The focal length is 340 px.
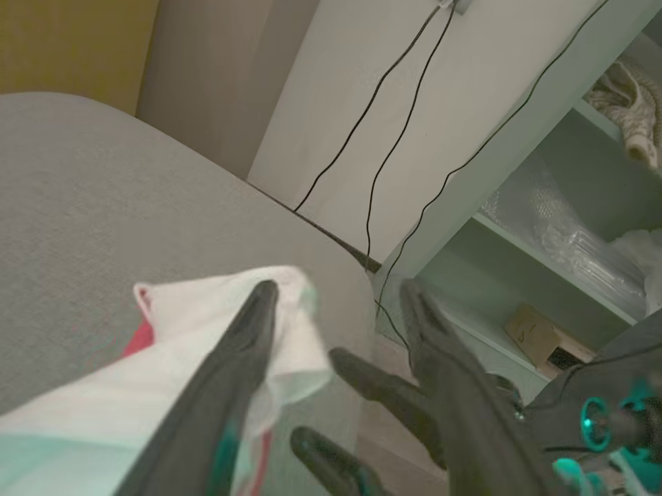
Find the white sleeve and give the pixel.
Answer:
(205, 317)

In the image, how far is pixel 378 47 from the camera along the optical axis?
2.676 ft

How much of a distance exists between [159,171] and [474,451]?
466mm

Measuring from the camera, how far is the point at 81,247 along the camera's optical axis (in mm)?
283

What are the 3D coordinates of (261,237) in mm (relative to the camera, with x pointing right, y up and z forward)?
(-89, 13, 436)

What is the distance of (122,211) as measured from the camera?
34.2 cm

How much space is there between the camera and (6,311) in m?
0.215

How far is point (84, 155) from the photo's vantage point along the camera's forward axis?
15.15 inches

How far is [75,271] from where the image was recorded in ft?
0.864

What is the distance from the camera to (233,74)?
2.229 ft

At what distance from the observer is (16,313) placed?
8.51 inches

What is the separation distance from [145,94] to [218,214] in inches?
17.71

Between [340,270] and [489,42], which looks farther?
[489,42]

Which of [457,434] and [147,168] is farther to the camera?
[147,168]

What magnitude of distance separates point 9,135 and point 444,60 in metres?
0.824

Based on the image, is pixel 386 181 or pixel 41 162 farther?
pixel 386 181

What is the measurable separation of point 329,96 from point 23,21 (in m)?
0.611

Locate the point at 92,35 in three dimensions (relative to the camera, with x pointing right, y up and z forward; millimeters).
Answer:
(-394, 353, 559)
